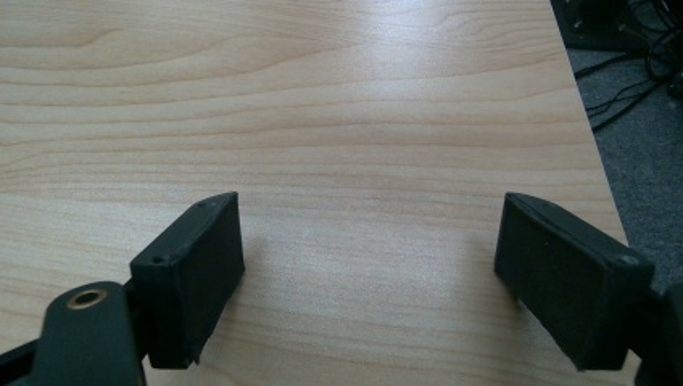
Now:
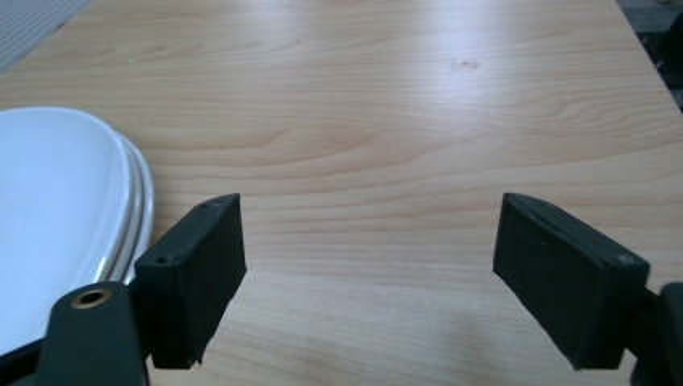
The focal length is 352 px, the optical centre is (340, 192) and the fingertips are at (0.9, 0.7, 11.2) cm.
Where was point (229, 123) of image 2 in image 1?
[41, 15]
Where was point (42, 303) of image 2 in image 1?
out of view
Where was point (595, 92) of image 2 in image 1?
[481, 5]
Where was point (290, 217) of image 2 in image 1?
[99, 133]
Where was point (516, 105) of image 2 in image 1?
[396, 13]
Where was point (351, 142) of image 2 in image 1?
[196, 46]
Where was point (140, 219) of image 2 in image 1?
out of view
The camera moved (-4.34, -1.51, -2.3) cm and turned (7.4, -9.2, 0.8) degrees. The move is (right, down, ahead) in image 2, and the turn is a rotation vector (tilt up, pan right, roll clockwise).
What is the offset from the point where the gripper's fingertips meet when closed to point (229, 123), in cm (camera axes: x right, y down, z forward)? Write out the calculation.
Match in image 1: (41, 15)
Lens distortion: small
Without the rotation = (41, 15) rotated by (-7.4, 9.2, -0.8) degrees = (137, 87)
Disparity in x = 137 - 229 = -92 px
Pixels from centre = 137 - 340 = -203 px
Depth = (focal length * move right - pixels from centre * move ahead) / disparity = (352 * (-4.34) - (-203) * (-2.3)) / (-92) = (-1527.68 - 466.9) / (-92) = -1994.58 / (-92) = 21.7 cm
Right of the camera = (x - centre x) * depth / focal length = (229 - 340) * 21.7 / 352 = -6.8 cm
Down from the camera = (y - centre y) * depth / focal length = (123 - 192) * 21.7 / 352 = -4.3 cm
From the fingertips = (right, down, depth) - fingertips = (-6.8, -4.3, 21.7) - (0.9, 0.7, 11.2) = (-7.7, -5.0, 10.5) cm
Would closing now pinch that exact spot? no
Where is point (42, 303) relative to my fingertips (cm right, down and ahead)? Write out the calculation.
Match in image 1: out of view, so can't triangulate
Depth: about 14.5 cm
Right of the camera = (x - centre x) * depth / focal length = (42 - 340) * 14.5 / 352 = -12.3 cm
Down from the camera = (y - centre y) * depth / focal length = (303 - 192) * 14.5 / 352 = 4.6 cm
From the fingertips = (right, down, depth) - fingertips = (-12.3, 4.6, 14.5) - (0.9, 0.7, 11.2) = (-13.2, 3.9, 3.3) cm
Would closing now pinch that exact spot? no
